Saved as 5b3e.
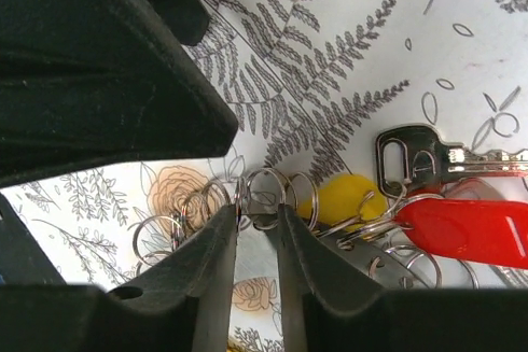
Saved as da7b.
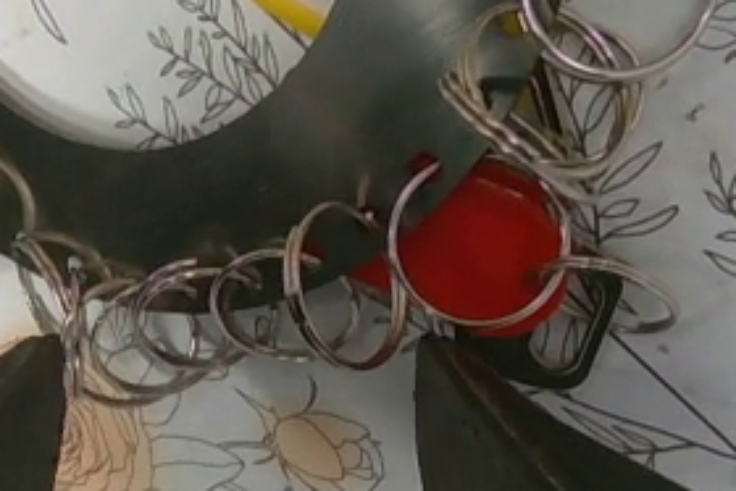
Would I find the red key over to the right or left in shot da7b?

right

